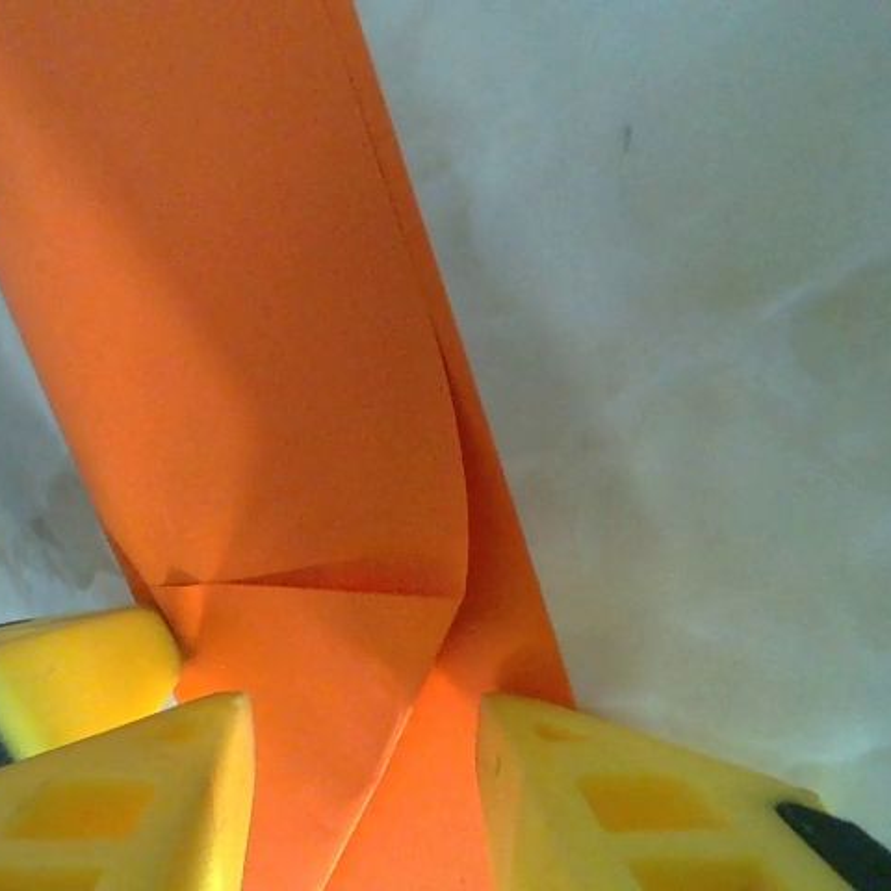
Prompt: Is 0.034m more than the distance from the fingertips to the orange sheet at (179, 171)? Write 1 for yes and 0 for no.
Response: 0

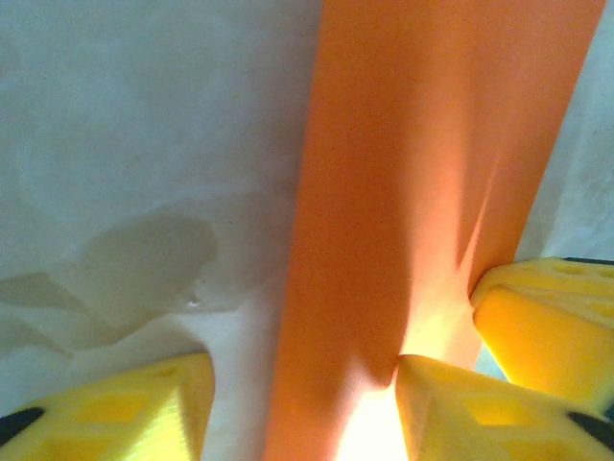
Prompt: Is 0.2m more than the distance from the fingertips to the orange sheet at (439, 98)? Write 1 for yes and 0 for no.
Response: 1

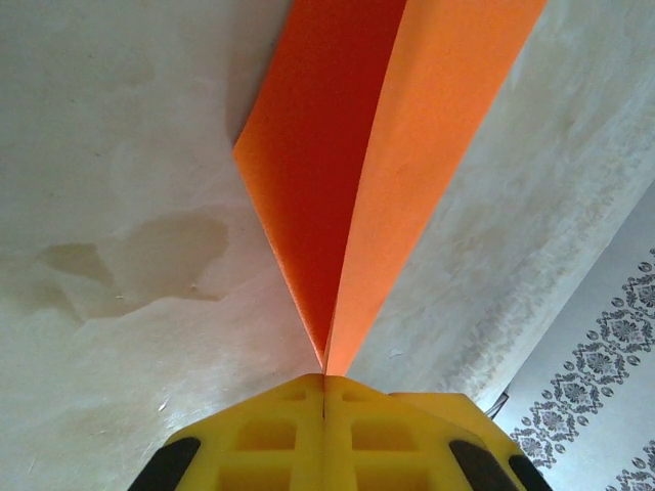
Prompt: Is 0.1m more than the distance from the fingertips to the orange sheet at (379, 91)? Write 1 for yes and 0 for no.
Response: 1

